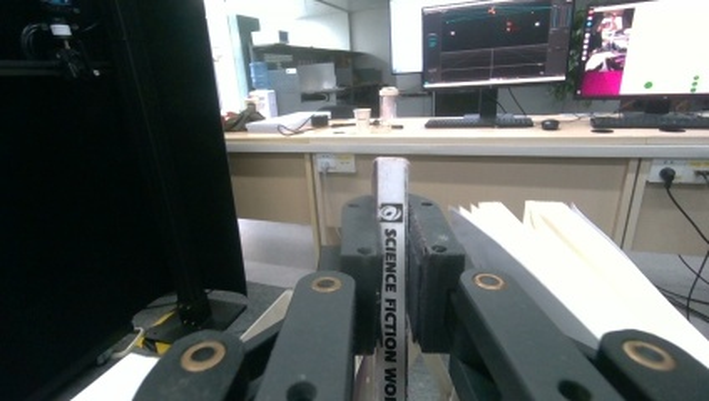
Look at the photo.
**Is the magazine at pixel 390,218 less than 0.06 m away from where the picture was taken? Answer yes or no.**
no

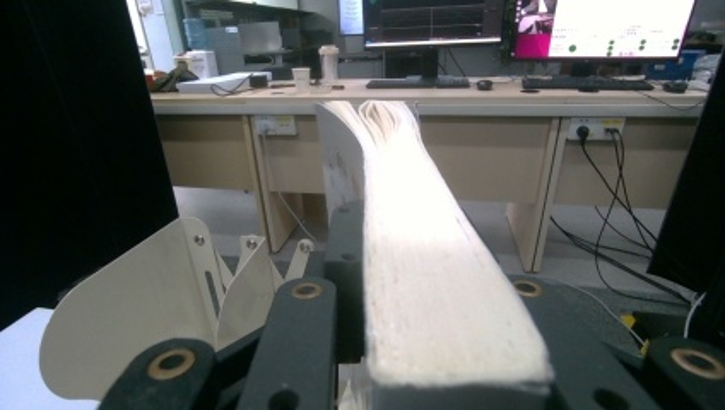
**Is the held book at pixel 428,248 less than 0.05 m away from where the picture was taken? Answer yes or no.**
no

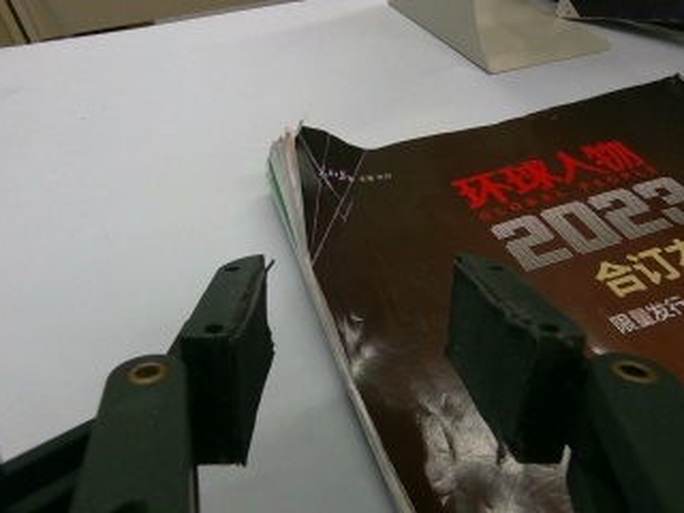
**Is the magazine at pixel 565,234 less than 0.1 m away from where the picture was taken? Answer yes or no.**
no

